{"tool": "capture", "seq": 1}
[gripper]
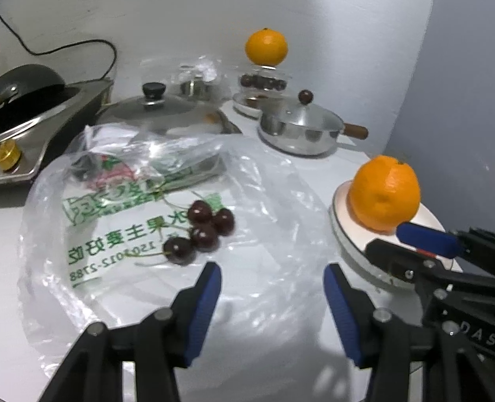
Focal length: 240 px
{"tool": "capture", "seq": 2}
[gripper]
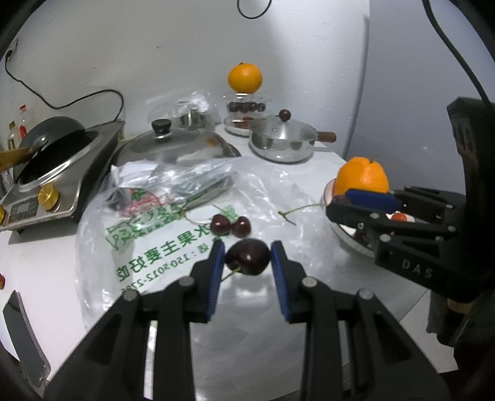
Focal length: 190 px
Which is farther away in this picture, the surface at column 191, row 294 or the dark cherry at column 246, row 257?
The dark cherry at column 246, row 257
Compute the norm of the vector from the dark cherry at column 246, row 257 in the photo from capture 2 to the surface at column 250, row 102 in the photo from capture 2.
18.9 inches
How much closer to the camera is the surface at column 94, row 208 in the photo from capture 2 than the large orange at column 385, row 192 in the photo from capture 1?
3.3 inches
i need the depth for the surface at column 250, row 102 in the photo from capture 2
19.0 inches
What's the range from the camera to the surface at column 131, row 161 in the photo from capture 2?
9.6 inches
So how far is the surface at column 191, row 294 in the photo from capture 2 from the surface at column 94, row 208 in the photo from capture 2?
6.5 inches
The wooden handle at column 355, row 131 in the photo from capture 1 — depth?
17.3 inches
